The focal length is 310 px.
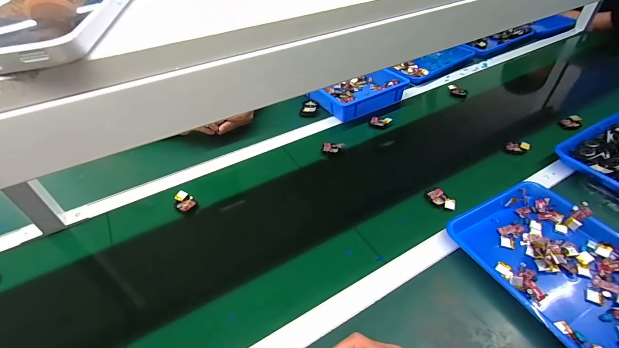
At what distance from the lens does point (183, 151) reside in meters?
0.782

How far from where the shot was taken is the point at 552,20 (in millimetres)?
1268

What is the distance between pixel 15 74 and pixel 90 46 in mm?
36

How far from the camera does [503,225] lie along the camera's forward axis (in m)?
0.574

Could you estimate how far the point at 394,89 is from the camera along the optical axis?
2.897 feet

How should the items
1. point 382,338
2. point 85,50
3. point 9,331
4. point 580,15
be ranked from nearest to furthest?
point 85,50, point 382,338, point 9,331, point 580,15

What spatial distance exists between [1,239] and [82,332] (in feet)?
0.948

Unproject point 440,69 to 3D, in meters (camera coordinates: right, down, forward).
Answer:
(0.450, -0.358, 1.072)

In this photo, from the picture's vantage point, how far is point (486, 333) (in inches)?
17.62

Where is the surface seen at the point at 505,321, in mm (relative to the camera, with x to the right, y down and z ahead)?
(287, 217, 458)

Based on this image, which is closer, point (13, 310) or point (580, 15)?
point (13, 310)

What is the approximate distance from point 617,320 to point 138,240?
0.981m

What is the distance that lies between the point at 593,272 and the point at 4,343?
109.3cm

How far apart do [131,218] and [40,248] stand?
17.1 centimetres

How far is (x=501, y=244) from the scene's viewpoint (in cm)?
54.7

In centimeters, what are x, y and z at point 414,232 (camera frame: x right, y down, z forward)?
(20.3, 11.4, 60.6)

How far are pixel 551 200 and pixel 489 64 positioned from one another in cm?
68.1

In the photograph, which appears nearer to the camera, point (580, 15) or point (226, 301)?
point (226, 301)

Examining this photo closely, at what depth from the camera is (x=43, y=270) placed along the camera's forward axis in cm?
59.6

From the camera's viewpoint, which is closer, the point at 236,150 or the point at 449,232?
the point at 449,232

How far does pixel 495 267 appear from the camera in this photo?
0.510 metres

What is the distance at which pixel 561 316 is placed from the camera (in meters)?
0.452

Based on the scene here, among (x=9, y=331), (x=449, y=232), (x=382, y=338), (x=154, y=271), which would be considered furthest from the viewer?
(x=154, y=271)
